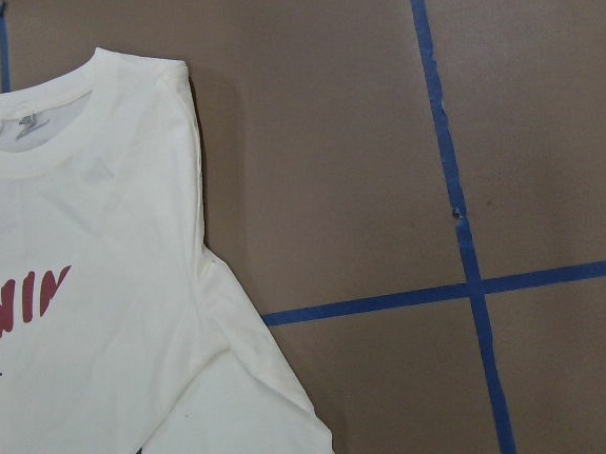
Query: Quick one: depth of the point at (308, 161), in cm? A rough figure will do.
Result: The point at (308, 161) sits about 39 centimeters away.
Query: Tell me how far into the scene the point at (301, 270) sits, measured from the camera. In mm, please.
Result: Around 380 millimeters.
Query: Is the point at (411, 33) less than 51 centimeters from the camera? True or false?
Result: true
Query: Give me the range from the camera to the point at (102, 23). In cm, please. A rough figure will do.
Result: 46 centimeters from the camera.
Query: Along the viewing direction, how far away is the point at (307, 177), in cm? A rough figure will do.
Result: Roughly 38 centimeters.
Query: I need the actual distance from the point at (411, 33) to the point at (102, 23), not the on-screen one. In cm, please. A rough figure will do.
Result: It comes to 29 centimeters.
